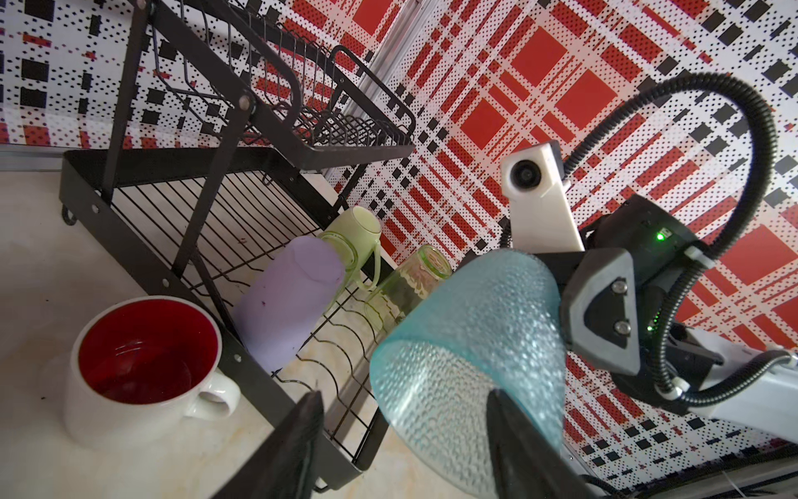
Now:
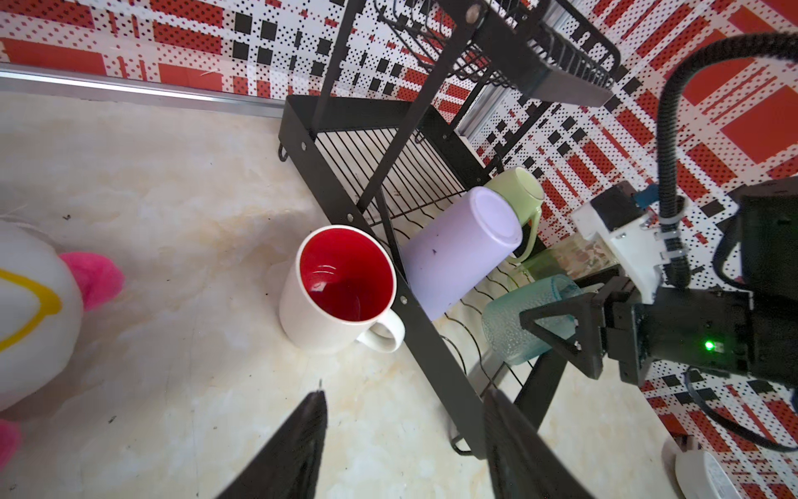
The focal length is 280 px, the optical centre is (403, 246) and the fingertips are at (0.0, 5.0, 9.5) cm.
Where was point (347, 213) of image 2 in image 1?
[162, 279]
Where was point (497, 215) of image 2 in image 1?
[317, 263]
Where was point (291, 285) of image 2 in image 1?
[72, 383]
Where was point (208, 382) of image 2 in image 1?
out of view
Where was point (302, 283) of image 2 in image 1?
[80, 378]
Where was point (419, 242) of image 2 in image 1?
[250, 295]
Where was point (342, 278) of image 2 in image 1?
[160, 350]
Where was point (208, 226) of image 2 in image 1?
out of view
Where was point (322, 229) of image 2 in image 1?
[115, 307]
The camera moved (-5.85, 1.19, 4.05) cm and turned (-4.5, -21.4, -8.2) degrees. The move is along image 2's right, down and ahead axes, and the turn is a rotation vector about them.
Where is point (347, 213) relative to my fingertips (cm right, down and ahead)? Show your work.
Same point in image 1: (162, 279)
Lens distortion: small
Without the rotation = (162, 279) rotated by (4.5, 21.4, 8.2) degrees = (305, 231)
Disparity in x = 305 − 347 = -42 px
Pixels from centre = 305 − 403 = -98 px
Depth = (focal length × move right − pixels from centre × move ahead) ÷ disparity = (280 × (-5.85) − (-98) × 4.05) ÷ (-42) = (-1638 − (-396.9)) ÷ (-42) = -1241.1 ÷ (-42) = 29.5 cm
Right of the camera ≈ -5.9 cm
Down from the camera ≈ -3.2 cm
From the fingertips = (right, down, depth) − fingertips = (-5.9, -3.2, 29.5) − (0.0, 5.0, 9.5) = (-5.9, -8.2, 20.0) cm
Between the fingers? no
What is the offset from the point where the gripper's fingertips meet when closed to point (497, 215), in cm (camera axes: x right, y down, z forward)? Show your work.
Same point in image 1: (317, 263)
Lens distortion: small
Without the rotation = (317, 263) rotated by (4.5, 21.4, 8.2) degrees = (424, 236)
Disparity in x = 424 − 497 = -73 px
Pixels from centre = 424 − 403 = 21 px
Depth = (focal length × move right − pixels from centre × move ahead) ÷ disparity = (280 × (-5.85) − 21 × 4.05) ÷ (-73) = (-1638 − 85.05) ÷ (-73) = -1723.05 ÷ (-73) = 23.6 cm
Right of the camera = (x − centre x) × depth ÷ focal length = (497 − 403) × 23.6 ÷ 280 = 7.9 cm
Down from the camera = (y − centre y) × depth ÷ focal length = (215 − 246) × 23.6 ÷ 280 = -2.6 cm
From the fingertips = (right, down, depth) − fingertips = (7.9, -2.6, 23.6) − (0.0, 5.0, 9.5) = (7.9, -7.6, 14.1) cm
Between the fingers? no
